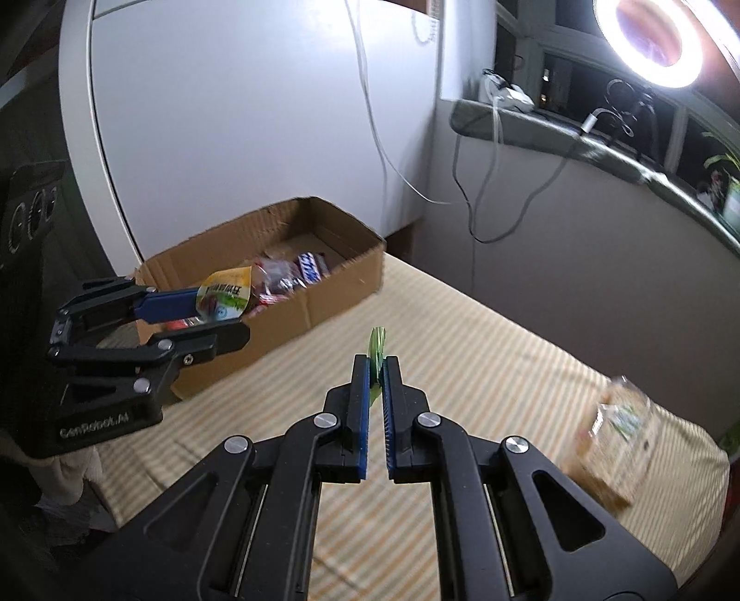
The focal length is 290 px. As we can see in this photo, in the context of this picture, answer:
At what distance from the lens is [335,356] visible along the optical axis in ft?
0.850

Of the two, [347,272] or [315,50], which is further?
[315,50]

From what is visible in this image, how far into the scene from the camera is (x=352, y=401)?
8.7 centimetres

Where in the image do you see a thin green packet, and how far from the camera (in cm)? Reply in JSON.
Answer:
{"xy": [377, 345], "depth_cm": 12.1}

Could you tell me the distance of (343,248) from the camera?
1.179 feet

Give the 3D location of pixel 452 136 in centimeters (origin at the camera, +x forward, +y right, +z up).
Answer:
(54.2, 17.6, 34.2)

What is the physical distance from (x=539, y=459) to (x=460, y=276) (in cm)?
69.3

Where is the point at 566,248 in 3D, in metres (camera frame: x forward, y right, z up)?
(0.480, 0.397, 0.087)

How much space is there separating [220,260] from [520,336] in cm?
37.0

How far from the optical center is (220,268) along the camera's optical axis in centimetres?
33.6

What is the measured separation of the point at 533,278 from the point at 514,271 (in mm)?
49

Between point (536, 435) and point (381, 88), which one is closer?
point (536, 435)

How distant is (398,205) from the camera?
0.631 meters

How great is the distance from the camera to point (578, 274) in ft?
1.578

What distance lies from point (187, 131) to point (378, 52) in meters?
0.336

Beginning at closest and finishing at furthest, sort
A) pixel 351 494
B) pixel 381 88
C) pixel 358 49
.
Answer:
pixel 351 494
pixel 358 49
pixel 381 88

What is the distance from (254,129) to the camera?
0.308 meters

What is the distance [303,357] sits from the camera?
0.841ft
